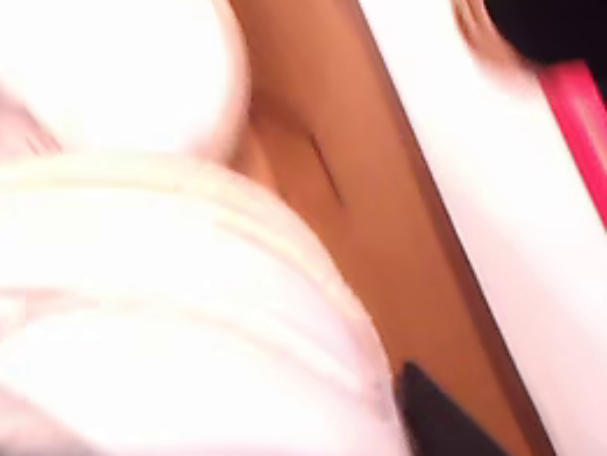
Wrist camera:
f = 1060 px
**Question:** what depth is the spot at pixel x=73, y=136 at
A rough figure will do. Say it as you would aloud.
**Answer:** Twenty-one centimetres.

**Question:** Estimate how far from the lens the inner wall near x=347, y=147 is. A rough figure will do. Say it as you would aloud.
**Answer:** Twenty-four centimetres.

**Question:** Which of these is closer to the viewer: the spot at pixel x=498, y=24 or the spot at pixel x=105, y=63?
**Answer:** The spot at pixel x=498, y=24.

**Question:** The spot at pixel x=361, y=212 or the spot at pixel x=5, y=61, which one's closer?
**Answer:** The spot at pixel x=5, y=61.

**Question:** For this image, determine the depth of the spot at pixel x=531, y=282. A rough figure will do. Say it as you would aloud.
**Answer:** Nineteen centimetres.

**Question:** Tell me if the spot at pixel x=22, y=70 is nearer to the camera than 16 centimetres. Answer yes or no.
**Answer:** No.

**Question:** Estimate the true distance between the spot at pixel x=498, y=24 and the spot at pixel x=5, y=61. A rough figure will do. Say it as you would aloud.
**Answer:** Nine centimetres.

